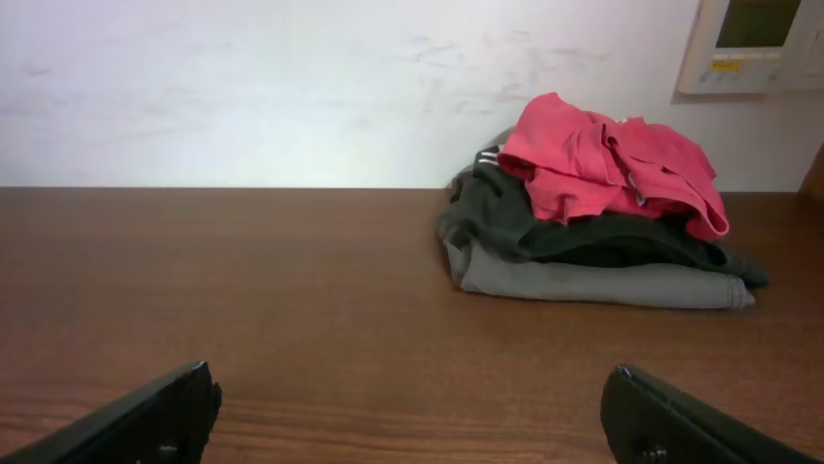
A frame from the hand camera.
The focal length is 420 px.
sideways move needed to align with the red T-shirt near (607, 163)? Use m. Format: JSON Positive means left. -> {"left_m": -0.187}
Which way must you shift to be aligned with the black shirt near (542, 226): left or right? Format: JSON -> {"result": "right"}
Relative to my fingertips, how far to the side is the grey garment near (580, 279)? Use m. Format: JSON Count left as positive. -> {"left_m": -0.155}
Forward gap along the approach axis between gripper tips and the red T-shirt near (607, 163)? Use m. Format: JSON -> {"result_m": 0.317}
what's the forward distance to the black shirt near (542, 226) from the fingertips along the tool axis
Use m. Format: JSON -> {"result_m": 0.286}
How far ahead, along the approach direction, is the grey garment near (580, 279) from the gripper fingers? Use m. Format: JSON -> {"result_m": 0.258}
